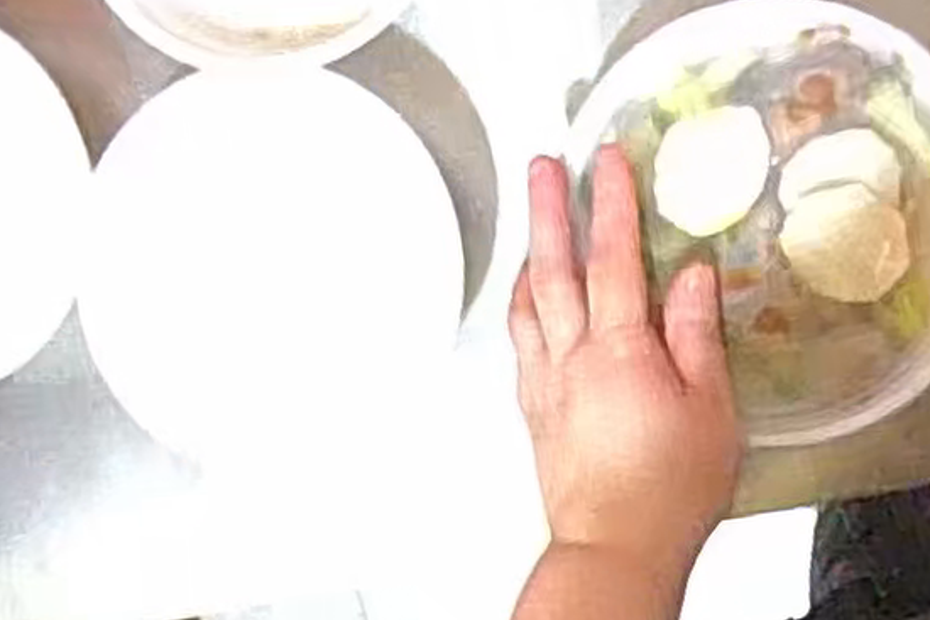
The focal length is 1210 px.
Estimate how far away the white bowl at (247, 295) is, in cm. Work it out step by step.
Edges: (265, 74), (265, 460)
True size ≈ 16.6 cm
Size in the image = 460 - 74 = 386 px
Distance = focal length · true size / size in the image = 1210 · 16.6 / 386 = 52.0 cm
